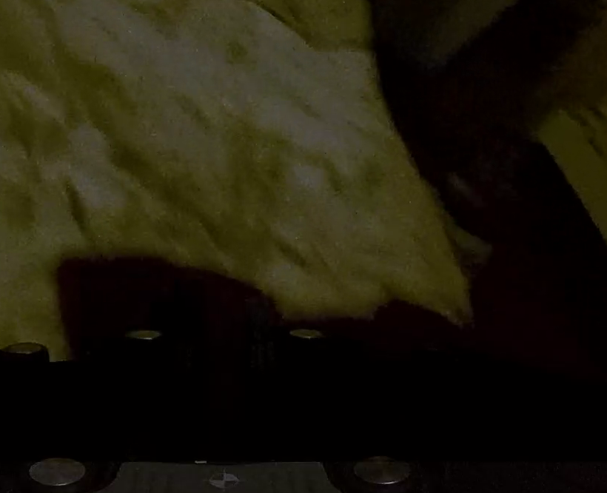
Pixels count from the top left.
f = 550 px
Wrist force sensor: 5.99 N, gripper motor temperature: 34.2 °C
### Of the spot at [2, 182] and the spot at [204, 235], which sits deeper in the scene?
The spot at [204, 235].

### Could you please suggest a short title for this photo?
Robot's view of rumpled bedding

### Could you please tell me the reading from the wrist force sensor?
5.99 N

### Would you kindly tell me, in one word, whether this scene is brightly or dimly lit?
Dimly

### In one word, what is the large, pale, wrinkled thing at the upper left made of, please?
Fabric

